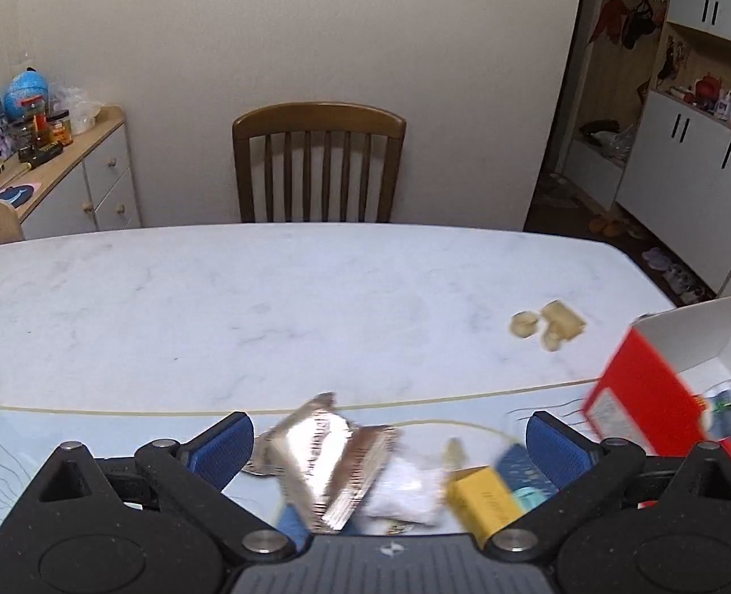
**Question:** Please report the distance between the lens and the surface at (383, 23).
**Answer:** Around 0.967 m

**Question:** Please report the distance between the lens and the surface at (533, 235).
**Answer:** Around 0.611 m

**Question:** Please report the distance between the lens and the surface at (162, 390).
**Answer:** Around 0.340 m

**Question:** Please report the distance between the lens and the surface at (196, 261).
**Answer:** Around 0.492 m

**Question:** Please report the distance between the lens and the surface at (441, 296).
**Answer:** Around 0.476 m

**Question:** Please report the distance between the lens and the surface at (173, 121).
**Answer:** Around 1.030 m

